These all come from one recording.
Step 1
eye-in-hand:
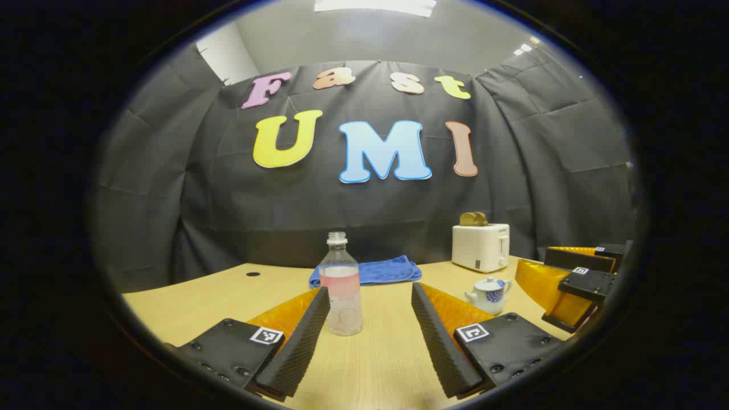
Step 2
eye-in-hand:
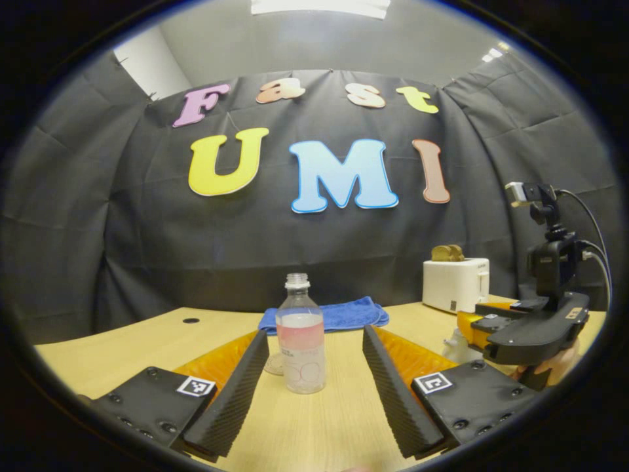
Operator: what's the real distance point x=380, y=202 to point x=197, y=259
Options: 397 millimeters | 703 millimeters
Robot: 703 millimeters
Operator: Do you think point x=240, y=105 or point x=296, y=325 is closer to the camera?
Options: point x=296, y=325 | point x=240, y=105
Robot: point x=296, y=325
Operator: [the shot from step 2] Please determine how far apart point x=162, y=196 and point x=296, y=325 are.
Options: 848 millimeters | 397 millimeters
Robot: 848 millimeters
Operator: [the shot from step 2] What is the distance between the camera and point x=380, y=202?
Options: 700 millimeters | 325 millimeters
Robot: 700 millimeters
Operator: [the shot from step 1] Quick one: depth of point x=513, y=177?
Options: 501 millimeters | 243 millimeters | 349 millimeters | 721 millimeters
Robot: 721 millimeters
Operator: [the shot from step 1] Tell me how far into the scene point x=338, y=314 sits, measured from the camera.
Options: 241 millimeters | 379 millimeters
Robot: 241 millimeters
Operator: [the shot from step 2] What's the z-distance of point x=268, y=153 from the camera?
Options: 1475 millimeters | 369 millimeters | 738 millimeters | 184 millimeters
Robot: 738 millimeters
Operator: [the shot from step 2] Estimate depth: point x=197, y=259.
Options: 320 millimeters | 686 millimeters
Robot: 686 millimeters
